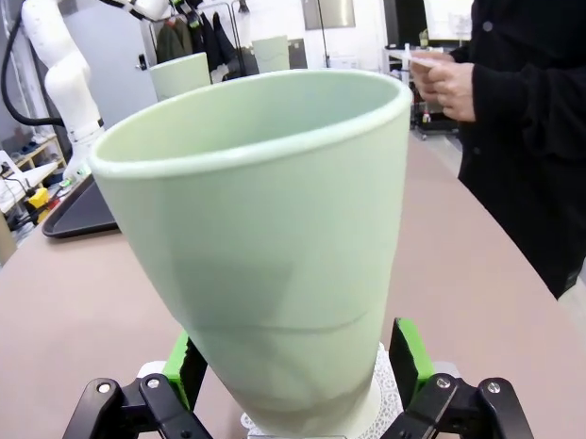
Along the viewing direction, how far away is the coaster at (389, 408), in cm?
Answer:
15.8
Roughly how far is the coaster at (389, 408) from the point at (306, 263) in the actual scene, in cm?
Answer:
14.1
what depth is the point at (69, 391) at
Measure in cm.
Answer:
18.7
